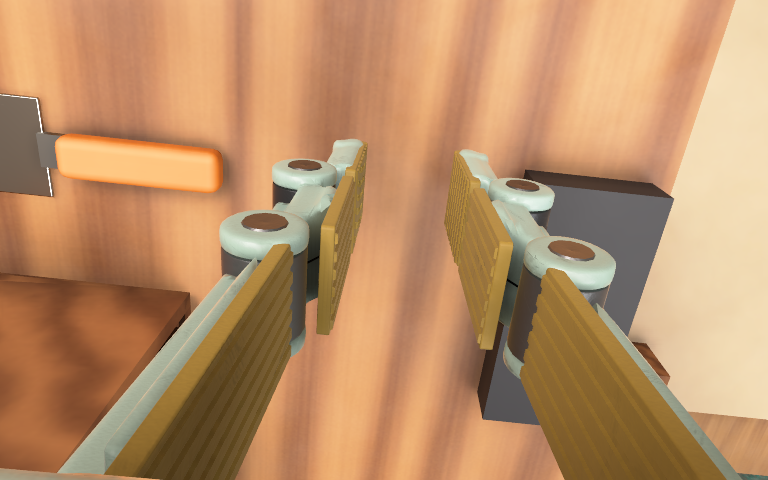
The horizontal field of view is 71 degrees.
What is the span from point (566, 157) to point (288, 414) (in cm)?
20.8

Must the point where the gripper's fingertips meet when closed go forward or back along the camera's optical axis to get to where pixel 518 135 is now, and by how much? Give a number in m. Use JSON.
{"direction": "forward", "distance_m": 0.043}

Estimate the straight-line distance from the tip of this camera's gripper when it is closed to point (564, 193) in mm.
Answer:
76

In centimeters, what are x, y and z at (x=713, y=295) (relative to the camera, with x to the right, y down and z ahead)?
(66.6, 11.2, 108.0)

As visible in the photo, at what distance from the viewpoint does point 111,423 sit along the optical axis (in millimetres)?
78

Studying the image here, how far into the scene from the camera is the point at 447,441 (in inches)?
12.44

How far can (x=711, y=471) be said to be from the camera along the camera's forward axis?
6.8 centimetres

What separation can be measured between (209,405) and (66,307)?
0.710ft

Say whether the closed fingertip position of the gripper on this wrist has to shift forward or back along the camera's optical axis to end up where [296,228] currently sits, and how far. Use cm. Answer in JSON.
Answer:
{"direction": "back", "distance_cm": 7.4}

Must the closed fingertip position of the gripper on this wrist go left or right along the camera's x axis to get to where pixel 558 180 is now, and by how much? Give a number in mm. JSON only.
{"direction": "right", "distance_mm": 69}

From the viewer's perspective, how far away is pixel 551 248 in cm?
12.7

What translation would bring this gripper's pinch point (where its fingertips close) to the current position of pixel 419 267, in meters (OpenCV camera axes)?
(0.009, 0.028, 0.071)

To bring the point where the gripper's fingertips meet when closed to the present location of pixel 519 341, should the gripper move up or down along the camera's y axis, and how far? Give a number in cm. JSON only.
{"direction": "down", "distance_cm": 3.9}

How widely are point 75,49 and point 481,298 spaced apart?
210mm

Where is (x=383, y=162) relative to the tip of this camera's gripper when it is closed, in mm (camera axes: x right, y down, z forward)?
(-9, -22, 50)

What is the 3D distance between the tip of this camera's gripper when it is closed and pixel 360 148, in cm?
2.8

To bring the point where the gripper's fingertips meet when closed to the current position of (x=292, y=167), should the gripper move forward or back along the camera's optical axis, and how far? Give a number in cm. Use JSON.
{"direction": "back", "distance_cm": 3.1}

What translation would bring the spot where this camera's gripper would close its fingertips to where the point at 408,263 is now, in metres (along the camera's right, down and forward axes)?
(0.004, 0.026, 0.071)

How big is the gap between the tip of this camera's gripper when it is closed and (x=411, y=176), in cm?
5.5

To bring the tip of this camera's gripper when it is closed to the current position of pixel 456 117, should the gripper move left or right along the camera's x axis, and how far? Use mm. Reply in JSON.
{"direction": "right", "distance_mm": 24}
